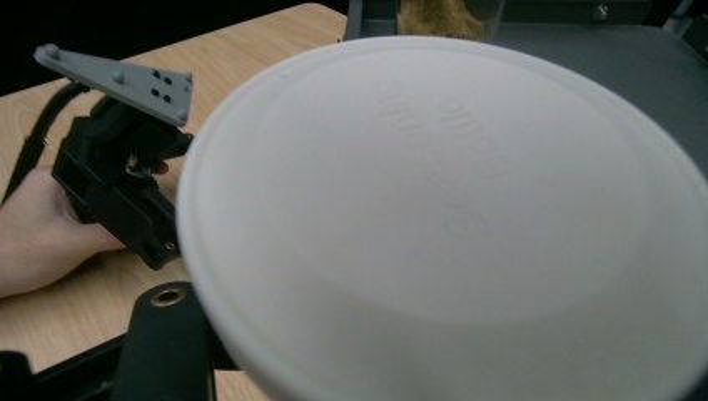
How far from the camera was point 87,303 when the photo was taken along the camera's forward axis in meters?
0.237

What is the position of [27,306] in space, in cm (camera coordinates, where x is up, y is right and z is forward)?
(-6.9, -21.1, 23.4)

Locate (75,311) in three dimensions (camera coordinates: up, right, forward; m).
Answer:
(-0.072, -0.180, 0.233)

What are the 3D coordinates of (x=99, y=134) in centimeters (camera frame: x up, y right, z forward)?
(3.7, -14.1, 20.0)

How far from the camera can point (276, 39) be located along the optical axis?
0.509m

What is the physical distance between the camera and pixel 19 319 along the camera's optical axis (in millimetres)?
229

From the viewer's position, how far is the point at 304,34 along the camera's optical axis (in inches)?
20.60

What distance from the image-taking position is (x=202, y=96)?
0.411m

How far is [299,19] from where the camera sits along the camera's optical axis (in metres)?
0.553

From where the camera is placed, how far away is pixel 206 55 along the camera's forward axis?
0.468m

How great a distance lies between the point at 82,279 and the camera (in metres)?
0.247

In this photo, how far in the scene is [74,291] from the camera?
0.242m
